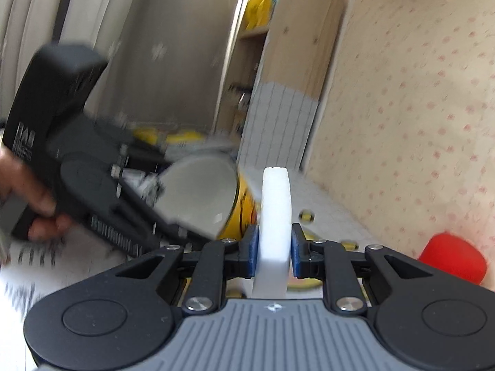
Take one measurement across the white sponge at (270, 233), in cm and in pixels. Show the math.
Real span ≈ 1.4 cm
Edges: (259, 232), (290, 235)
Apparent span = √((290 - 259)² + (235 - 232)²) = 31 px
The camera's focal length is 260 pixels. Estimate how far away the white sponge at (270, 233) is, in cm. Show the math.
Depth = focal length · real span / apparent span = 260 · 1.4 / 31 = 11.7 cm
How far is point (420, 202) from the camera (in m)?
0.286
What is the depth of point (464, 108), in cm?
22.8
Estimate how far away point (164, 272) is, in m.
0.069
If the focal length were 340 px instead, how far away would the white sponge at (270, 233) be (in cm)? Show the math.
Depth = focal length · real span / apparent span = 340 · 1.4 / 31 = 15.4 cm
